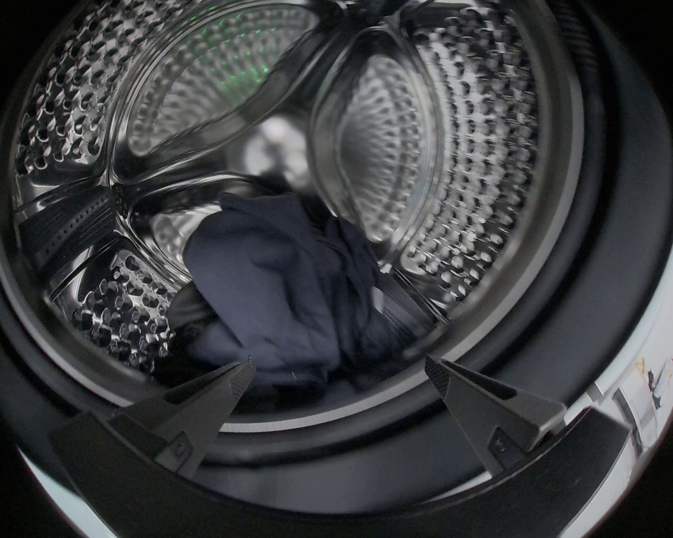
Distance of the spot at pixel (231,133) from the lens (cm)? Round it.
It's 15 centimetres away.
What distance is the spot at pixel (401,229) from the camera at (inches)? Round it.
12 inches from the camera.
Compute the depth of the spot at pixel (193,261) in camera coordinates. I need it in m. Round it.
Maybe 0.11 metres.
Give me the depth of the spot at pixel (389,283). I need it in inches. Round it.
Estimated at 11 inches.
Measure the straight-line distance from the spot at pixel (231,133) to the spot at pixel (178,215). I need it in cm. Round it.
Roughly 13 centimetres.
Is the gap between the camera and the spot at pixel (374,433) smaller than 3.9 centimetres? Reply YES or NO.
NO
